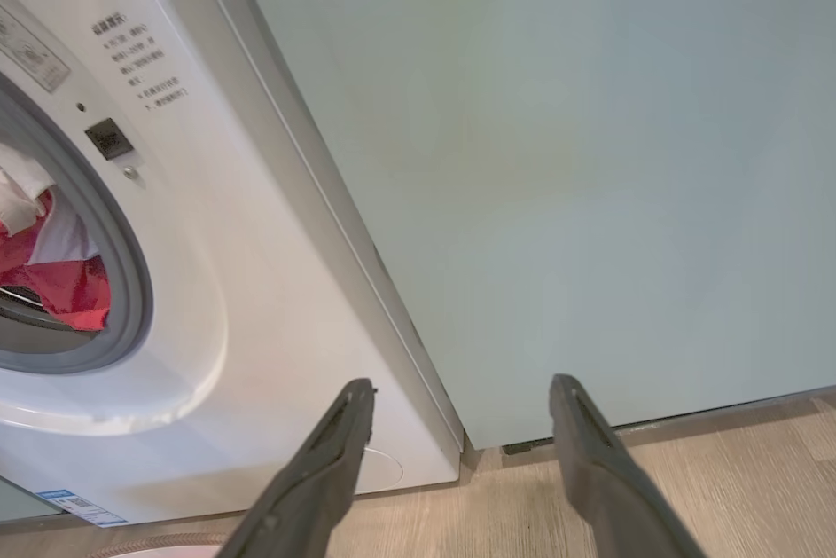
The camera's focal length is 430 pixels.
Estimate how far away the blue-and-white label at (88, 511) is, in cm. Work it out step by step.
Actual span ≈ 10.7 cm
Endpoints: (48, 491), (115, 525)
Span in the image = √((115 - 48)² + (525 - 491)²) = 75 px
Depth = focal length × actual span / span in the image = 430 × 10.7 / 75 = 61.3 cm
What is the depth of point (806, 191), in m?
0.286
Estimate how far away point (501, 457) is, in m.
0.575
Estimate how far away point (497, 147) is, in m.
0.264
